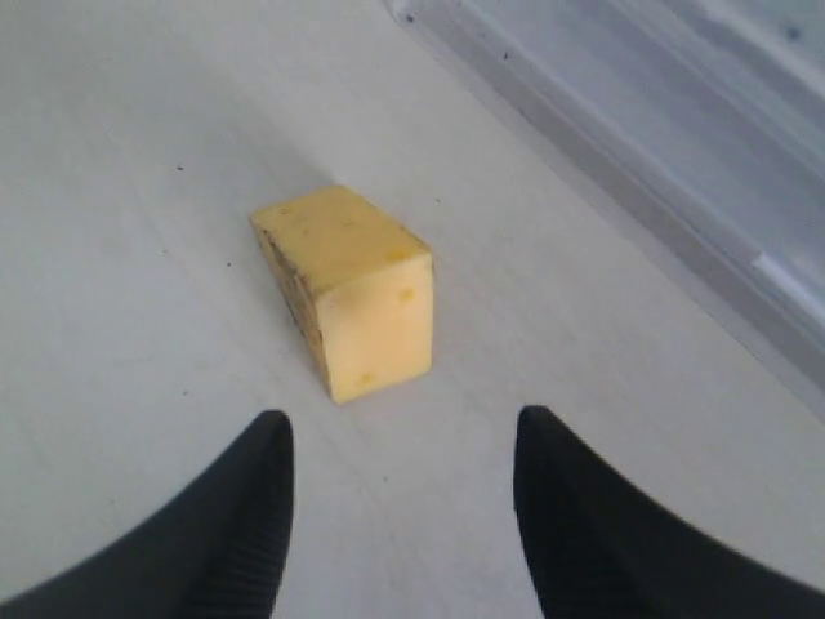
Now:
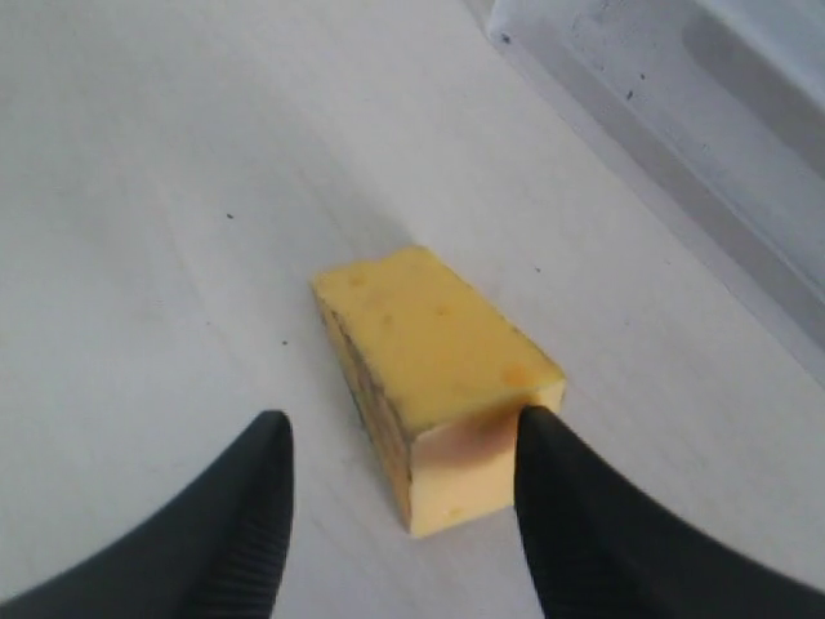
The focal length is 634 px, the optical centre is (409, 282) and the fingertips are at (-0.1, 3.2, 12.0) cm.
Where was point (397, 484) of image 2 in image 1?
[318, 354]
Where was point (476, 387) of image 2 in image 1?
[366, 264]
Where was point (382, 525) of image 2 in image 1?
[315, 398]
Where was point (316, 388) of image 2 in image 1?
[256, 297]
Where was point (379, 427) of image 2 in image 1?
[302, 312]
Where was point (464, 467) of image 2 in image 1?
[366, 329]
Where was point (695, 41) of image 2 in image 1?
[555, 7]
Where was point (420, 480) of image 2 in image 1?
[329, 338]
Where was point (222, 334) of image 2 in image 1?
[176, 259]
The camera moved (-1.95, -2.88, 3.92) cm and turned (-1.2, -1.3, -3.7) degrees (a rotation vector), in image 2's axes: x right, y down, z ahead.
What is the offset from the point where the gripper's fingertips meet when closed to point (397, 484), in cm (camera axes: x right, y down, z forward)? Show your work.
Match in image 1: (318, 354)
Lens distortion: small
Without the rotation = (318, 354) rotated by (1.2, 1.3, 3.7) degrees = (329, 335)
Disparity in y = 335 − 484 = -149 px
Pixels from centre = 335 − 282 = 53 px
Depth = (focal length × move down − pixels from centre × move ahead) ÷ disparity = (634 × (-2.88) − 53 × 3.92) ÷ (-149) = (-1825.92 − 207.76) ÷ (-149) = -2033.68 ÷ (-149) = 13.6 cm
Right of the camera = (x − centre x) × depth ÷ focal length = (397 − 409) × 13.6 ÷ 634 = -0.3 cm
Down from the camera = (y − centre y) × depth ÷ focal length = (484 − 282) × 13.6 ÷ 634 = 4.3 cm
From the fingertips = (right, down, depth) − fingertips = (-0.3, 4.3, 13.6) − (-0.1, 3.2, 12.0) = (-0.2, 1.1, 1.6) cm
Between the fingers? maybe
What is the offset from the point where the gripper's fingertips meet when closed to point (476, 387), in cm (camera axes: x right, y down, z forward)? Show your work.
Match in image 1: (366, 264)
Lens distortion: small
Without the rotation = (366, 264) rotated by (1.2, 1.3, 3.7) degrees = (382, 248)
Disparity in y = 248 − 387 = -139 px
Pixels from centre = 248 − 282 = -34 px
Depth = (focal length × move down − pixels from centre × move ahead) ÷ disparity = (634 × (-2.88) − (-34) × 3.92) ÷ (-139) = (-1825.92 − (-133.28)) ÷ (-139) = -1692.64 ÷ (-139) = 12.2 cm
Right of the camera = (x − centre x) × depth ÷ focal length = (476 − 409) × 12.2 ÷ 634 = 1.3 cm
Down from the camera = (y − centre y) × depth ÷ focal length = (387 − 282) × 12.2 ÷ 634 = 2.0 cm
From the fingertips = (right, down, depth) − fingertips = (1.3, 2.0, 12.2) − (-0.1, 3.2, 12.0) = (1.4, -1.2, 0.2) cm
Between the fingers? maybe
